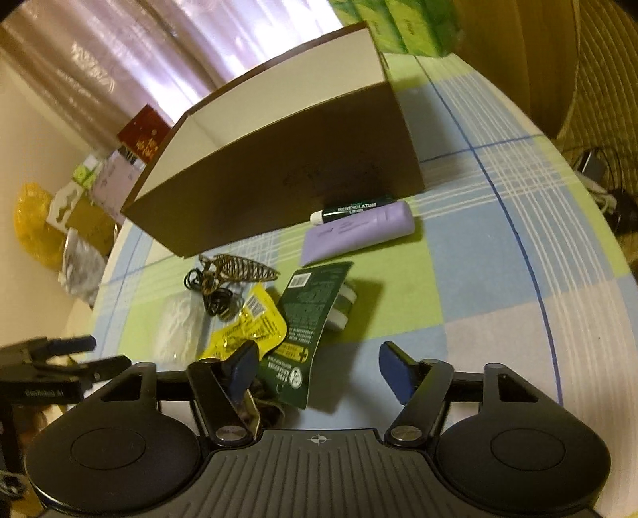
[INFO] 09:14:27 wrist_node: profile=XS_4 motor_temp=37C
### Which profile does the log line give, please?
The log line gives the profile as XS_4.

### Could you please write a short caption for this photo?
A robot gripper faces a table with a plaid cloth and a mix of small household items.

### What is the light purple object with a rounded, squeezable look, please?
A purple tube

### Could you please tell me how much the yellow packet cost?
I'm afraid the photo doesn't show what the yellow packet cost, so I can't tell.

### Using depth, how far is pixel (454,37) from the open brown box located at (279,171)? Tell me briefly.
roughly 42.3 centimeters

